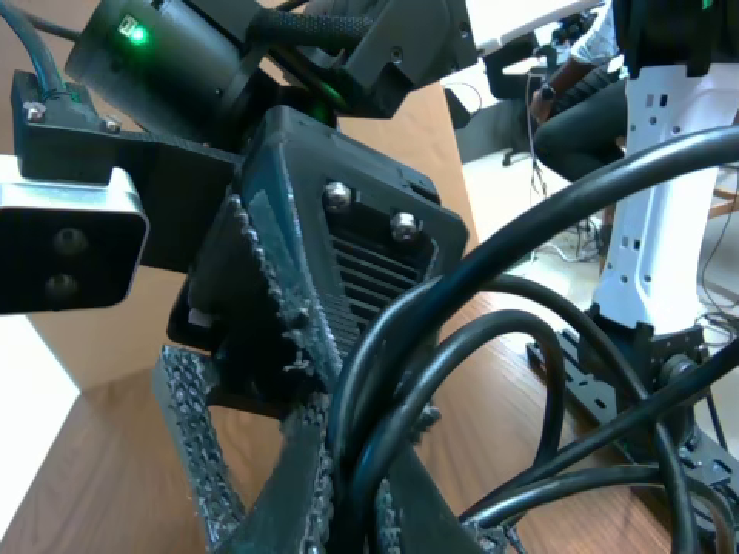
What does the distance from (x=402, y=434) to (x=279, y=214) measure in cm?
6.6

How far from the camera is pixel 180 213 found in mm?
159

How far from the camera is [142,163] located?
5.63 inches

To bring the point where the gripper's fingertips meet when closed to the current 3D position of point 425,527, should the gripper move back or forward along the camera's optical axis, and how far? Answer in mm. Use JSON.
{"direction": "back", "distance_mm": 35}

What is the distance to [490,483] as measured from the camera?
0.52 m

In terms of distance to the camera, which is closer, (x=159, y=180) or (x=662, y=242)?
(x=159, y=180)

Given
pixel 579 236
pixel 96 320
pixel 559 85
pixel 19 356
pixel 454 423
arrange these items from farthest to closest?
pixel 579 236, pixel 559 85, pixel 96 320, pixel 19 356, pixel 454 423

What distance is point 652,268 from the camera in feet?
1.26

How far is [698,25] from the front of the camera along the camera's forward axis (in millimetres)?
324

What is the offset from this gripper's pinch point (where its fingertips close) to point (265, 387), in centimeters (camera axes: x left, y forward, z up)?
(3.3, 7.8, -0.5)

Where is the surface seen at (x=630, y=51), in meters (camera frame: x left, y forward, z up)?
(-0.184, 0.355, 0.159)

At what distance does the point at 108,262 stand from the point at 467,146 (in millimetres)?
3495

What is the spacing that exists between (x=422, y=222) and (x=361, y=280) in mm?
27

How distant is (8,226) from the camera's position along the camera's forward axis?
0.395 feet

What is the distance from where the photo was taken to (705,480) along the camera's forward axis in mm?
423

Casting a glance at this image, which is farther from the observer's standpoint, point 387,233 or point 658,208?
point 658,208

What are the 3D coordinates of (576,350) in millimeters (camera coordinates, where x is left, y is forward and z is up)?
(-254, 619, -90)

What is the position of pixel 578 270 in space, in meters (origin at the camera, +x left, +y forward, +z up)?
(-1.032, 2.503, 0.034)

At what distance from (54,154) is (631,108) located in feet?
1.23

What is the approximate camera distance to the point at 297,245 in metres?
0.12

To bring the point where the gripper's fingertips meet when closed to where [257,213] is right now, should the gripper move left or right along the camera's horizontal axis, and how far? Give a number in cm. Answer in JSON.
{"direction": "left", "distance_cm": 2.7}

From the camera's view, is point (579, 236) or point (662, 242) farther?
point (579, 236)

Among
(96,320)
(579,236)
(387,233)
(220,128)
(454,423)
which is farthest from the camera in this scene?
(579,236)

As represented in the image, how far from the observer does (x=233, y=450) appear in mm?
672

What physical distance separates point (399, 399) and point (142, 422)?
82.4 centimetres

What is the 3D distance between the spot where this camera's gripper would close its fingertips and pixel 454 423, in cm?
54.0
